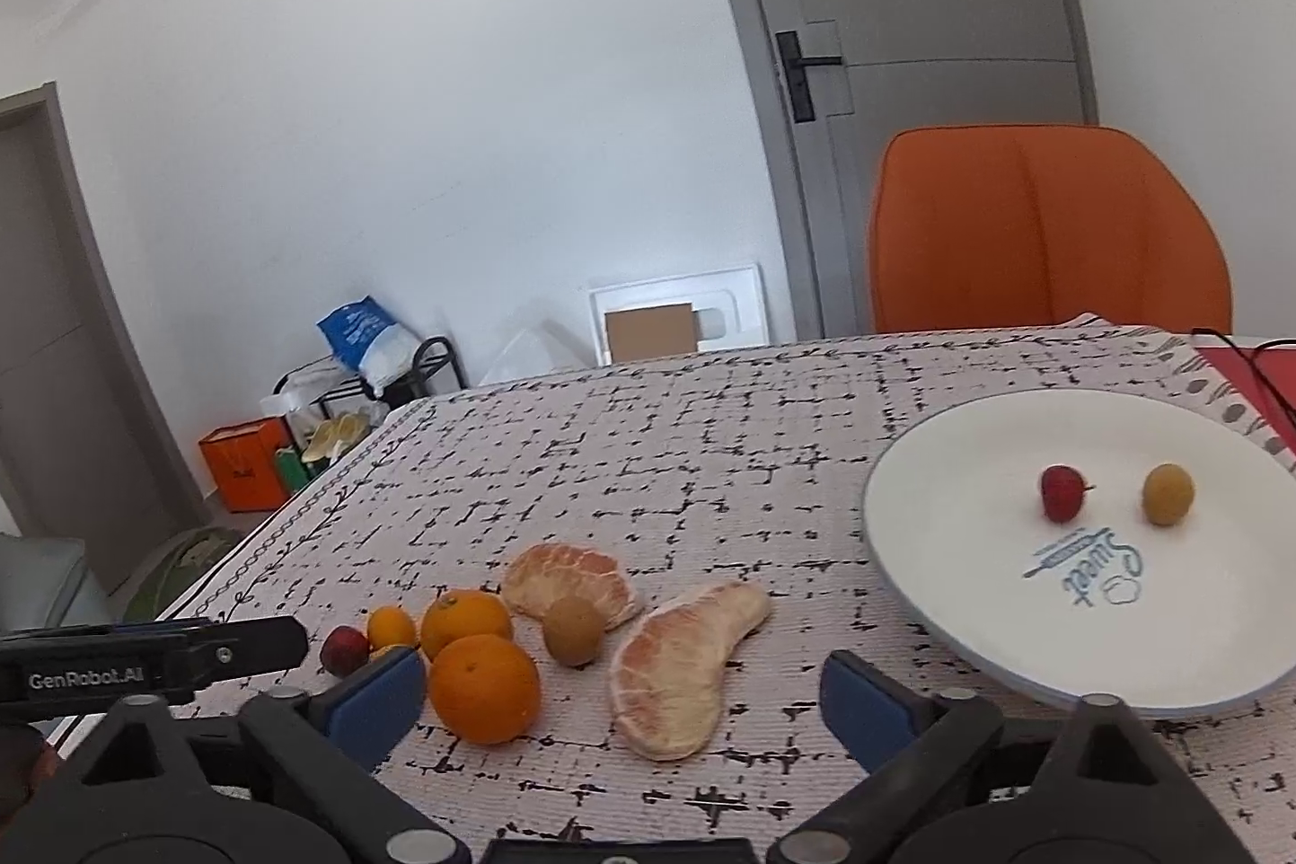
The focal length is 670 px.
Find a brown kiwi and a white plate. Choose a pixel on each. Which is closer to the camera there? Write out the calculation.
Brown kiwi: at (572, 631), depth ≈ 25.5 cm
White plate: at (961, 585), depth ≈ 23.1 cm
Compare the depths: 23.1 < 25.5
Closer to the camera: white plate
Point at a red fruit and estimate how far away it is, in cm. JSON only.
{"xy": [1062, 492], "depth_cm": 23.6}
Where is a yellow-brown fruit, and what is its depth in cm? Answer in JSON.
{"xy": [1168, 492], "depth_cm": 21.0}
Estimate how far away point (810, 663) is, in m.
0.23
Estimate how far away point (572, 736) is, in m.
0.23
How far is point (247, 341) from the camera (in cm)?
213.0
